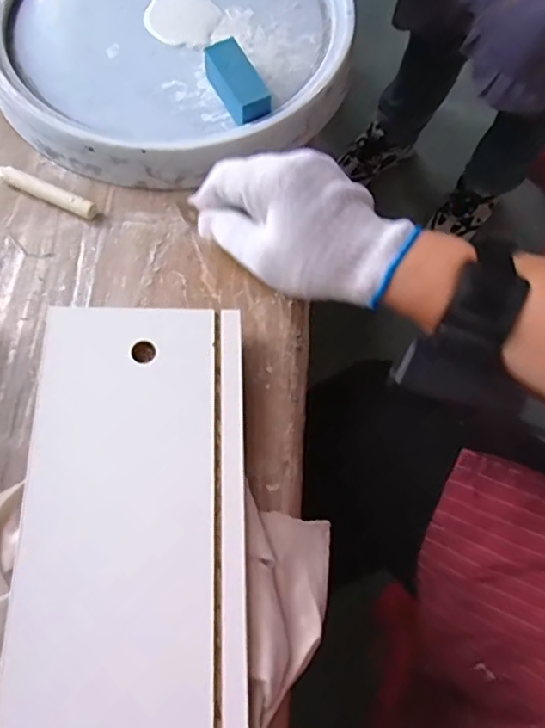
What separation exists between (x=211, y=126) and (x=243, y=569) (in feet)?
1.01

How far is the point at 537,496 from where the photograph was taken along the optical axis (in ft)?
1.33

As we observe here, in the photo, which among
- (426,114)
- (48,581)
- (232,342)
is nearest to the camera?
(48,581)

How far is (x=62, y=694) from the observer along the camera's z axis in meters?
0.29

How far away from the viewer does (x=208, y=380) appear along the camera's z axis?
340 mm

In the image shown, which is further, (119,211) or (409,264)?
(119,211)

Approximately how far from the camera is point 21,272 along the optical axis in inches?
14.98

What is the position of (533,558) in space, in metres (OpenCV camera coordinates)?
(0.174, 0.129, 0.396)

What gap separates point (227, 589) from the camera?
11.73 inches

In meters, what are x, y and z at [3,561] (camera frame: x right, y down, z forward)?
(-0.142, 0.104, 0.295)

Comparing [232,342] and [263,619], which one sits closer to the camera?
[263,619]

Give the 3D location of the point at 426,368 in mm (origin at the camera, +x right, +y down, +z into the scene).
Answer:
(85, 2, 318)

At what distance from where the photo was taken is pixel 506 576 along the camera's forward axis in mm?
400

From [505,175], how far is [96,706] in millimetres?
1368

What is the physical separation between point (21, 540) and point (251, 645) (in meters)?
0.13

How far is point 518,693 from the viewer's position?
416mm

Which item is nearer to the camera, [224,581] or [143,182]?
[224,581]

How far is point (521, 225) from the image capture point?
1520 mm

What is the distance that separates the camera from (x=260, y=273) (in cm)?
34.3

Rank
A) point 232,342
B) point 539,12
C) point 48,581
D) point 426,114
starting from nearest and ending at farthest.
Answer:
point 48,581 < point 232,342 < point 539,12 < point 426,114

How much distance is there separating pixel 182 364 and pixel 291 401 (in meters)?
0.07

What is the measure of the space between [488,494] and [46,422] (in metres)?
0.30

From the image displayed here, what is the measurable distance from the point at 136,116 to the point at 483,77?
2.598 feet
